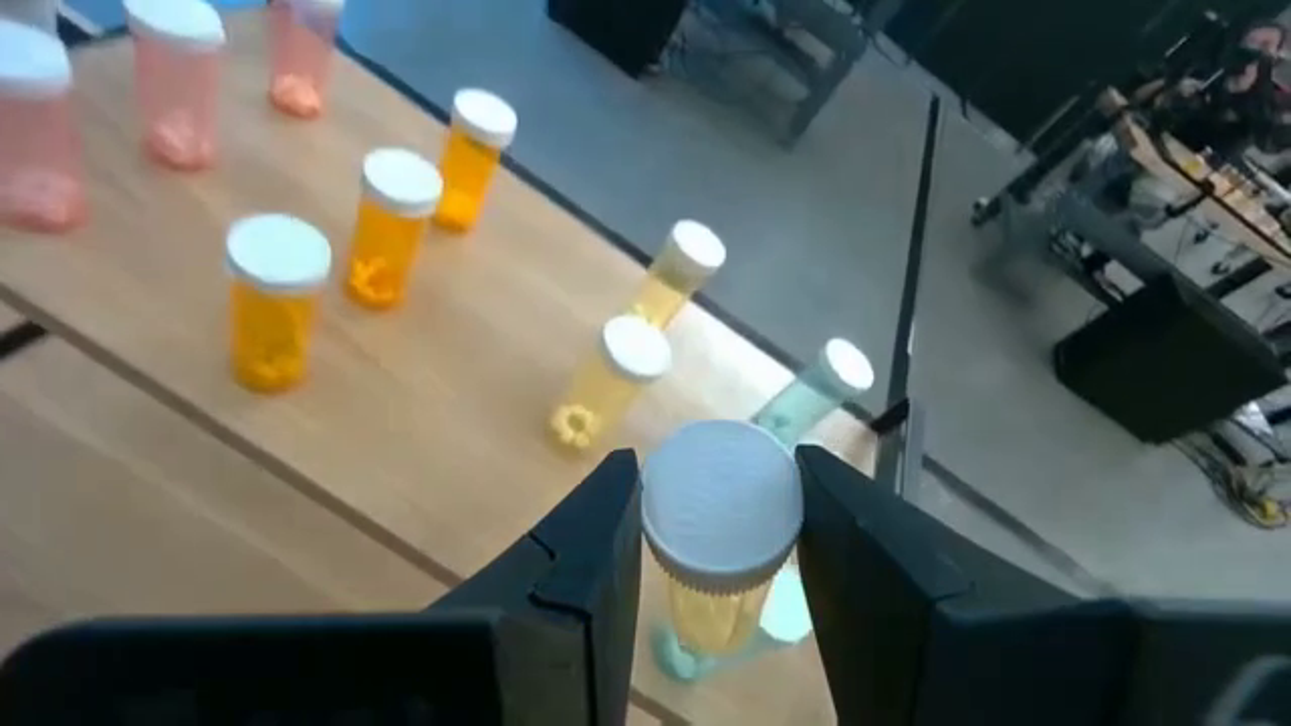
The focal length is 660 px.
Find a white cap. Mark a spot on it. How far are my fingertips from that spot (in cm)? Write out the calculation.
Where the fingertips would meet: at (721, 475), depth ≈ 10.9 cm
White cap: at (719, 472), depth ≈ 9.8 cm
Ahead = object depth − fingertip depth = 9.8 − 10.9 = -1.1 cm
Right of the fingertips ≈ -0.1 cm
Down from the fingertips ≈ -0.2 cm
Straight-line distance = √(ahead² + right² + down²) = √((-1.1)² + (-0.1)² + (-0.2)²) = 1.1 cm
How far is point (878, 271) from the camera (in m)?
2.70
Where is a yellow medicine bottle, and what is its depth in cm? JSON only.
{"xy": [279, 251], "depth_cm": 18.4}
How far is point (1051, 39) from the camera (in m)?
3.83
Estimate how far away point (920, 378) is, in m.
2.40
